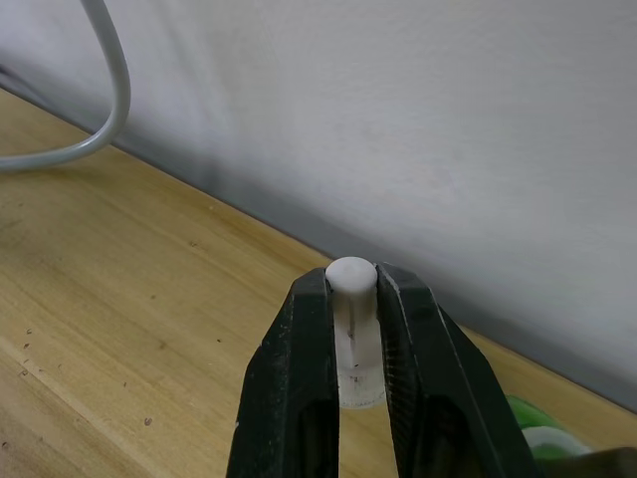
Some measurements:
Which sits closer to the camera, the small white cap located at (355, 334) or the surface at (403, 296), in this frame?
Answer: The surface at (403, 296).
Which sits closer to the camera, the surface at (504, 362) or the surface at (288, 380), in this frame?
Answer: The surface at (288, 380).
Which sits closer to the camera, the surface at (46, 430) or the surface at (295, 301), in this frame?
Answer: The surface at (295, 301).
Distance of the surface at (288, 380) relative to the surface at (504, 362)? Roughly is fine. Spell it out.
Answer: Five inches.
